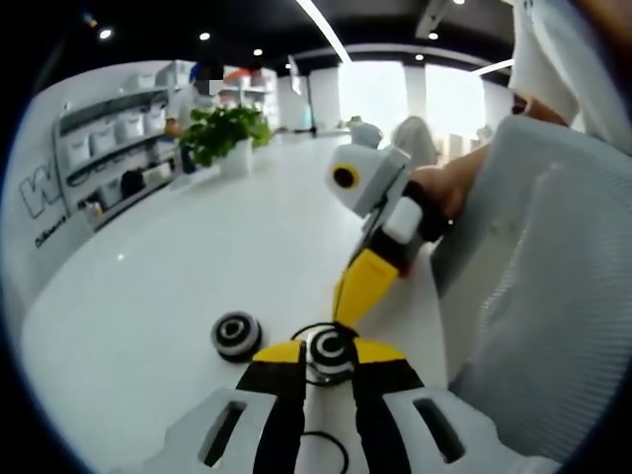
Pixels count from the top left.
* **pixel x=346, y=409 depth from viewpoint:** 0.105 m
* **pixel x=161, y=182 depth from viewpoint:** 1.778 m
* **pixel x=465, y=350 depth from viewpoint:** 0.137 m
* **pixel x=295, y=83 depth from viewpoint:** 1.557 m
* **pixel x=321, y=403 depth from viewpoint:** 0.110 m
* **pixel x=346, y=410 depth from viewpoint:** 0.104 m
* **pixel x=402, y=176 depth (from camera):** 0.171 m
